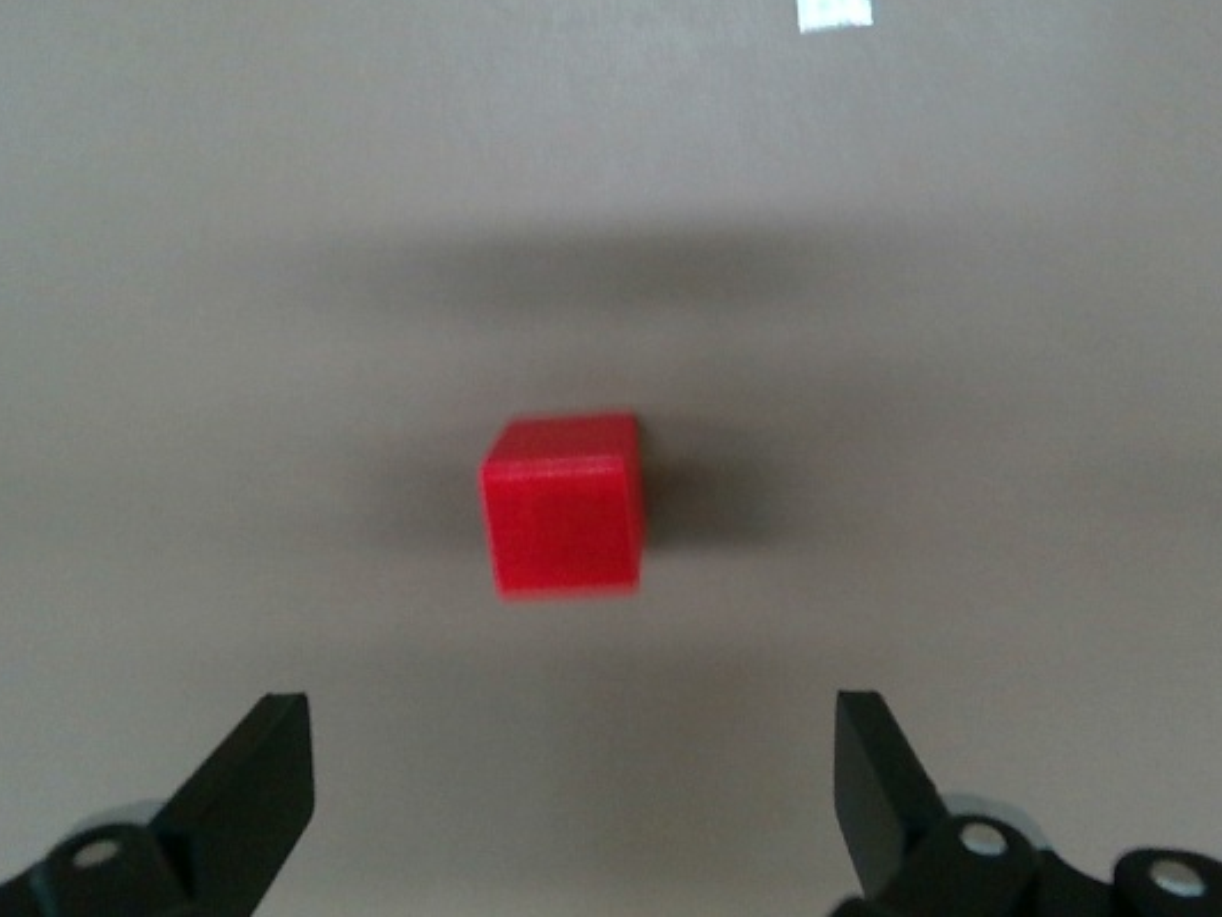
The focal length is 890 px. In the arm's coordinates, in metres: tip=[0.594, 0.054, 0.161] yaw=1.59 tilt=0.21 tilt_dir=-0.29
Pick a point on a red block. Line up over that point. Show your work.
Red block: at (560, 475)
Going straight down, the gripper lands at: (624, 454)
Gap right in the image ≈ -0.020 m
Gap up in the image ≈ -0.004 m
Image right, in the arm's axes = (cos(yaw), sin(yaw)) = (cos(1.59), sin(1.59)) = (-0.019, 1.000)
Image up, in the arm's axes = (-sin(yaw), cos(yaw)) = (-1.000, -0.019)
Move = gap right × image right + gap up × image up = -0.020 × (-0.019, 1.000) + (-0.004) × (-1.000, -0.019) = (0.004, -0.020) m
Goal = tip + move = (0.594, 0.054) + (0.004, -0.020) = (0.598, 0.034) m
Length of the move = √(0.004² + (-0.020)²) = 0.02040 m
Already lined up (within 0.02 m)? 0.02040 ≥ 0.02, so no
